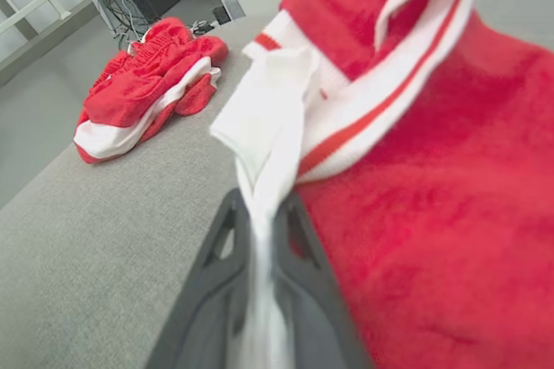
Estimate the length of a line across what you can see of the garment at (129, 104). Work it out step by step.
True span ≈ 17.0 cm
Edges: (77, 147), (214, 37)
Span in the image = sqrt((214 - 77)^2 + (147 - 37)^2) = 176 px
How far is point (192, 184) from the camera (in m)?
0.303
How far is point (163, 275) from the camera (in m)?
0.253
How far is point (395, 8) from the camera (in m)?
0.112
